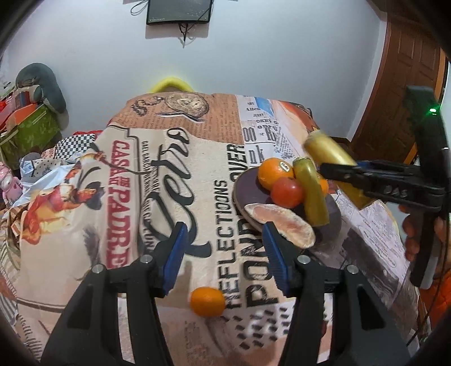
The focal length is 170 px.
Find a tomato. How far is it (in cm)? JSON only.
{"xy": [287, 192], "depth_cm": 22.9}
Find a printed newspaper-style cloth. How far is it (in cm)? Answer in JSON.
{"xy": [166, 162], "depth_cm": 28.1}
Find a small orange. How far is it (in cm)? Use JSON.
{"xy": [207, 301], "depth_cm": 13.6}
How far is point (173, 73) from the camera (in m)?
0.98
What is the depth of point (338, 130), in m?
1.74
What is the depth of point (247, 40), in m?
0.91
